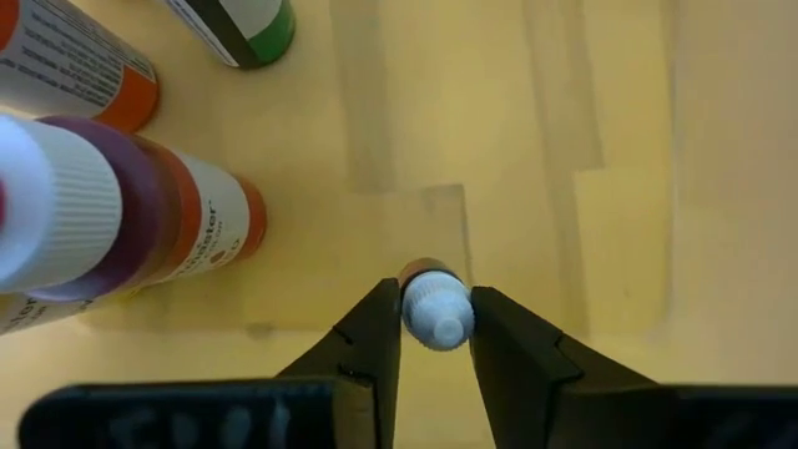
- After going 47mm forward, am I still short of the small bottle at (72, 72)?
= No.
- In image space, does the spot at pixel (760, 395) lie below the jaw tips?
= Yes.
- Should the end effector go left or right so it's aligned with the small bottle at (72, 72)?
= left
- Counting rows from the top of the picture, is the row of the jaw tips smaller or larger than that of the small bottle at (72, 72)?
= Larger.
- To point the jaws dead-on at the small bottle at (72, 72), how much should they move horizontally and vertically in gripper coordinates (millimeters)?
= left by 102, up by 58
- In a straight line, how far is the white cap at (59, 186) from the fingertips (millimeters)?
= 83
